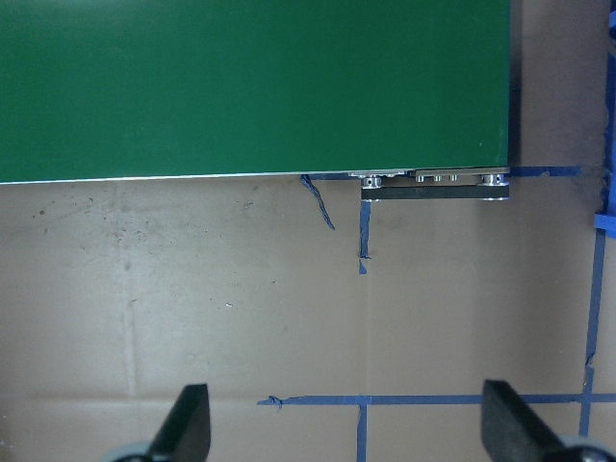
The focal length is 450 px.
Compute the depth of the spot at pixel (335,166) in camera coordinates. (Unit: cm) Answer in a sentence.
The depth is 37 cm.
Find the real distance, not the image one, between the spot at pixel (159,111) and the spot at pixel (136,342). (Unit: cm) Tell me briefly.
Roughly 25 cm in a straight line.
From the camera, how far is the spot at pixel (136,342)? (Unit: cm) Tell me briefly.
Maybe 47 cm.
